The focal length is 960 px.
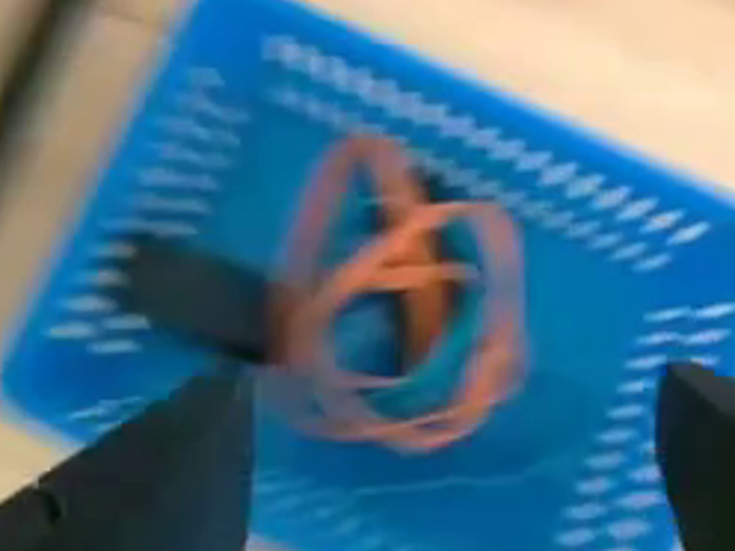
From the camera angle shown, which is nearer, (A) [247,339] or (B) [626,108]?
(A) [247,339]

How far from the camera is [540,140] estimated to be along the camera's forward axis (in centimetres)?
23.0

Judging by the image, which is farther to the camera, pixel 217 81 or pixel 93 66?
pixel 93 66

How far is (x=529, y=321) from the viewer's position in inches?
10.50

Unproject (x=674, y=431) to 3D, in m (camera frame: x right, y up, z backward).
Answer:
(0.033, -0.017, -0.104)

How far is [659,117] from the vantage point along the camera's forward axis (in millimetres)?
284

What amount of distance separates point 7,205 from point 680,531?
0.226 meters

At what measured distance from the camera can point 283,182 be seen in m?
0.275

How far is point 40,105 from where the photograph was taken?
0.280 m

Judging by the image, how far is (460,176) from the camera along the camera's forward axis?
0.260m

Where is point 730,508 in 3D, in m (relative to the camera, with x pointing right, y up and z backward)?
(0.034, -0.022, -0.090)

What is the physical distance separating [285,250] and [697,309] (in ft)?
0.365

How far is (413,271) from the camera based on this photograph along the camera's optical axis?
0.252 metres

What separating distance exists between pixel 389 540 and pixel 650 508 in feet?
0.213

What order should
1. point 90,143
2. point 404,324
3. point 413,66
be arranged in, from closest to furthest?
1. point 413,66
2. point 404,324
3. point 90,143

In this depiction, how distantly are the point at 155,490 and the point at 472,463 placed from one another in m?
0.196

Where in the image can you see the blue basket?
(650,528)

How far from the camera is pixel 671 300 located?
0.845 ft
